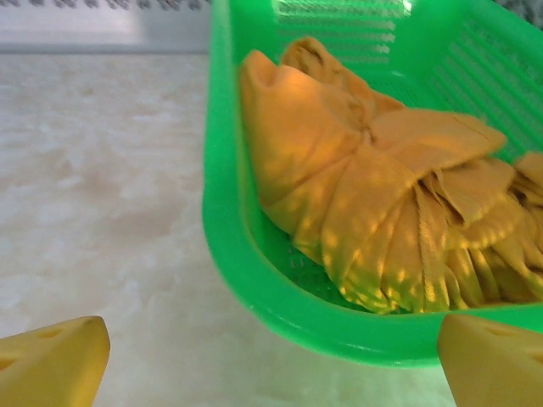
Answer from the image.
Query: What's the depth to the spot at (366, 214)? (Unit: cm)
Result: ~16.6 centimetres
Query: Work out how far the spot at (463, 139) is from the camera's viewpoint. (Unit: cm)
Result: ~19.4 centimetres
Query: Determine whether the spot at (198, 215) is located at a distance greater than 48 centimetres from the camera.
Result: no
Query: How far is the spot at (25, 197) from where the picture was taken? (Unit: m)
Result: ~0.242 metres
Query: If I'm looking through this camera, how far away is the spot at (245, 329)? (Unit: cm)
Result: ~19.1 centimetres
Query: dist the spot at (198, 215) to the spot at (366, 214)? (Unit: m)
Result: ~0.126 metres
